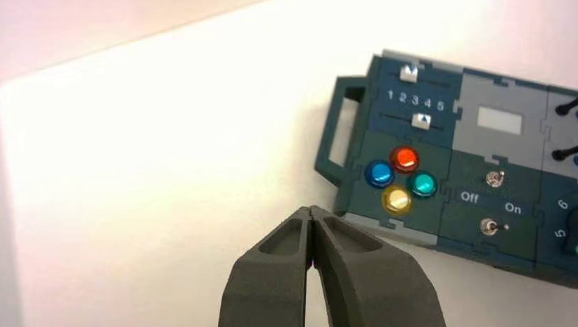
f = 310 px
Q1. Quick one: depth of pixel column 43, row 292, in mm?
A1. 406 mm.

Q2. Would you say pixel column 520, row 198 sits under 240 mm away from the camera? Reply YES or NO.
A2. NO.

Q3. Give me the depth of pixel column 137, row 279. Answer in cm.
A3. 40.4 cm.

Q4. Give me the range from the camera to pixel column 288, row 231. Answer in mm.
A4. 105 mm.

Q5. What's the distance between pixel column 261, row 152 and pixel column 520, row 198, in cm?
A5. 31.7 cm.

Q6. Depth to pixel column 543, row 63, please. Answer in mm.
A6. 455 mm.

